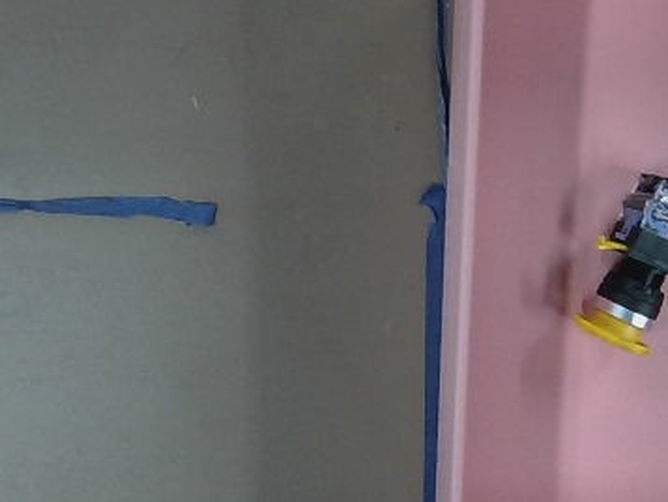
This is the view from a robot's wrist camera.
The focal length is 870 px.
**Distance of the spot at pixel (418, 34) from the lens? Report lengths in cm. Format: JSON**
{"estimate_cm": 38.4}

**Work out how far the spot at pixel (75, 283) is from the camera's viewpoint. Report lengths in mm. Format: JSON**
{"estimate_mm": 408}

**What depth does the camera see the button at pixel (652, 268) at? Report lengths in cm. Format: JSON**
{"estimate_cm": 37.8}

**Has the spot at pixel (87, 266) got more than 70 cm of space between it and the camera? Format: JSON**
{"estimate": false}

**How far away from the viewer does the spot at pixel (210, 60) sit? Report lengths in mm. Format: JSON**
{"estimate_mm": 387}

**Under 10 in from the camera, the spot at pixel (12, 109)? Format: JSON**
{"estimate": false}

